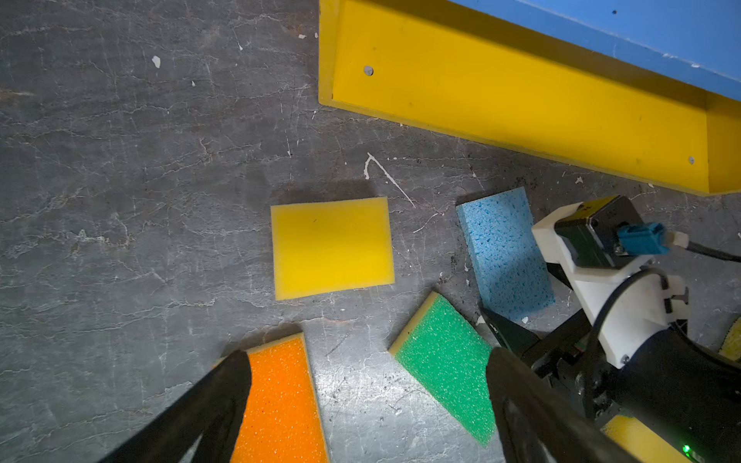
Question: distance from the orange sponge seen at (281, 435) to the bright green sponge seen at (438, 348) in centimetres?
Answer: Around 14.3 centimeters

Question: Which object has the greater depth, the yellow sponge seen at (330, 238) or the light blue sponge seen at (515, 290)?
Answer: The light blue sponge

Question: Taking depth into account, what's the distance between the yellow sponge seen at (330, 238) and the light blue sponge seen at (515, 290) in centimetres?
Answer: Around 19.1 centimeters

Question: Compute the depth of the orange sponge seen at (281, 435) in camera coordinates. (in centimetres)
Answer: Around 20.3 centimeters

Question: Actual length of the yellow sponge seen at (330, 238), please. (in centimetres)
Answer: Around 9.6 centimeters

